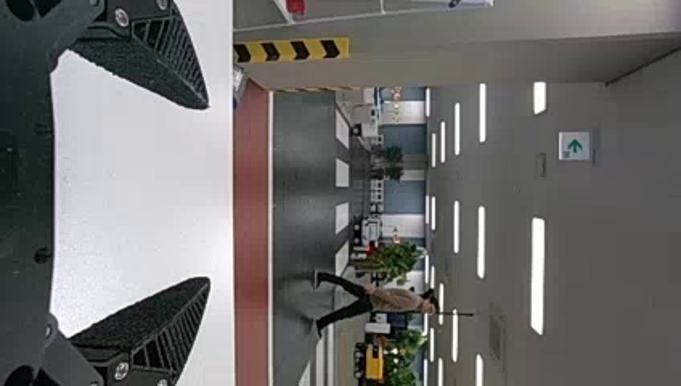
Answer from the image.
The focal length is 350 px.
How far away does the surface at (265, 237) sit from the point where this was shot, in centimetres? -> around 311cm
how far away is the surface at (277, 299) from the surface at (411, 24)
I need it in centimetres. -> around 266cm
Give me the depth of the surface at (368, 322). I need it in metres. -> around 10.76m
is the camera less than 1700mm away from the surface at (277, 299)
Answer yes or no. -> no
